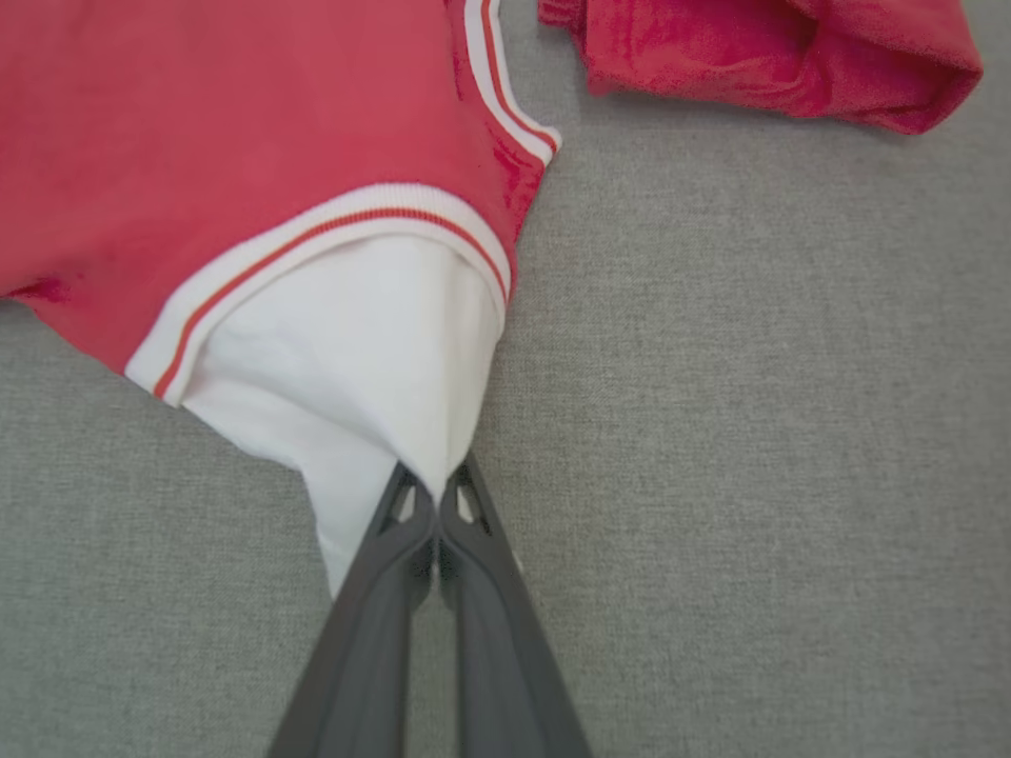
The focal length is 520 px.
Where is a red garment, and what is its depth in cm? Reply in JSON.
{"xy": [868, 61], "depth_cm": 17.5}
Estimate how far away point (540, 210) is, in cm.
18.9
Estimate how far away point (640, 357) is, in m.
0.169
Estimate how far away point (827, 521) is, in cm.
14.8
